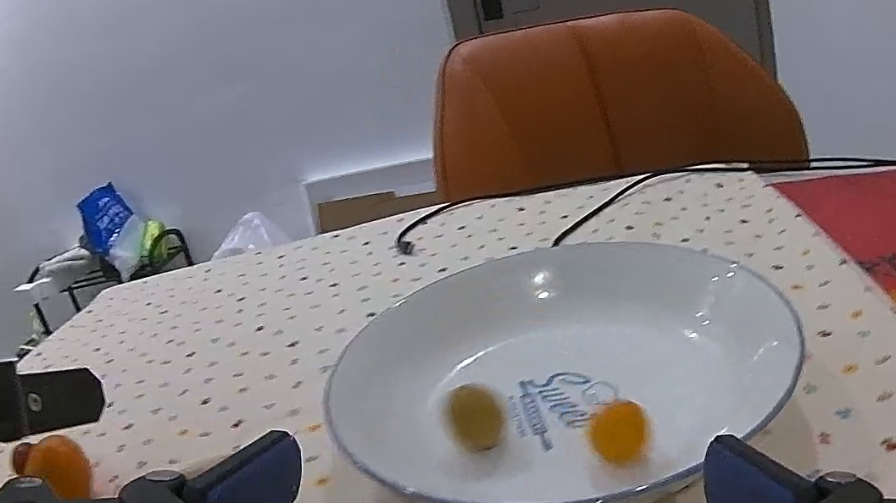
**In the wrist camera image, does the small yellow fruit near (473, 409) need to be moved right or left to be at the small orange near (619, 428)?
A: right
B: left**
A

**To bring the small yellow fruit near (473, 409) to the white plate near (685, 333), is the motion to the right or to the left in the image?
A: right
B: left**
A

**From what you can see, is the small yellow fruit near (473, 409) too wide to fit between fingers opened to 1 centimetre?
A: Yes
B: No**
A

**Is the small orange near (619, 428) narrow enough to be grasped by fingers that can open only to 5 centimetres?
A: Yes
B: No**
A

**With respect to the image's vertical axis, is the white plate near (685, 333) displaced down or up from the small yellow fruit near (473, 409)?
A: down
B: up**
B

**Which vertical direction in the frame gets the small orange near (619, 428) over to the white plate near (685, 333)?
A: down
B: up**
B

